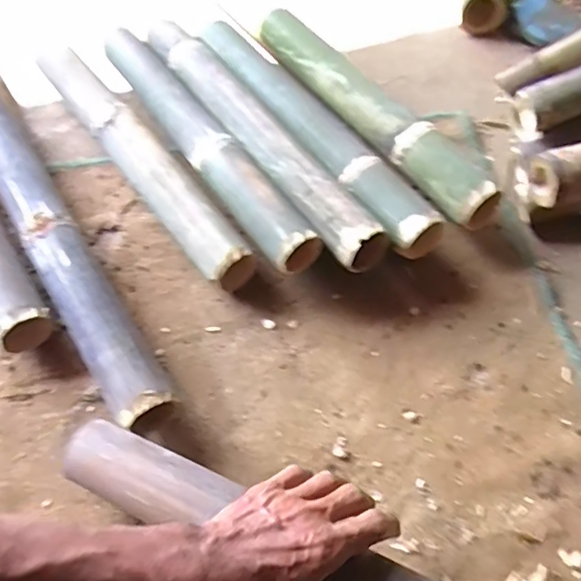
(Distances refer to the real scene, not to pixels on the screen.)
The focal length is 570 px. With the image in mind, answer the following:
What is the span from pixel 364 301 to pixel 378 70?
1.491 feet

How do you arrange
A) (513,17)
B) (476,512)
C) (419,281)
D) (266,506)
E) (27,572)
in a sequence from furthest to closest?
1. (513,17)
2. (419,281)
3. (476,512)
4. (266,506)
5. (27,572)

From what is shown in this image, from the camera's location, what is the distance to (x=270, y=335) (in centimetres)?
66.0

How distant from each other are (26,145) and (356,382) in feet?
1.772

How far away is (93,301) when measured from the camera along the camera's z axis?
2.026 ft

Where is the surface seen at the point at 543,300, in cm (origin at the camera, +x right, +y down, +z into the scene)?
(30.2, 1.1, 67.4)

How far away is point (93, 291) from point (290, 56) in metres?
0.466

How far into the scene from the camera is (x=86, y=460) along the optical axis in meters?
0.513

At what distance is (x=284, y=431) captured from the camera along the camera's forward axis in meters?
0.608

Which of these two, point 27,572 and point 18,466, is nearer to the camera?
point 27,572

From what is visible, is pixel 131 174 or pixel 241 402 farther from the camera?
pixel 131 174

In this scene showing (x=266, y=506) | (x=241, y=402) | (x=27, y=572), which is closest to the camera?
(x=27, y=572)

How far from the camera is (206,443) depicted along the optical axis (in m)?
0.607

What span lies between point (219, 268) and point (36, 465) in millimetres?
285

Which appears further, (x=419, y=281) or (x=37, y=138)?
(x=37, y=138)

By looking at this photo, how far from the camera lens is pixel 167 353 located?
656mm

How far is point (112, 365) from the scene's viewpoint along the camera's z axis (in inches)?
22.72

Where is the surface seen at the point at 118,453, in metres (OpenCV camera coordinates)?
(-0.159, 0.150, 0.523)

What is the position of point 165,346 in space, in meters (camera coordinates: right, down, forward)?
(-0.146, 0.066, 0.662)

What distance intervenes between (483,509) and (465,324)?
0.674 feet

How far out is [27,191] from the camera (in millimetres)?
698

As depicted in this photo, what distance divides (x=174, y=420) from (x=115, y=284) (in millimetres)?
196

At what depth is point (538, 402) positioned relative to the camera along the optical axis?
0.614 metres
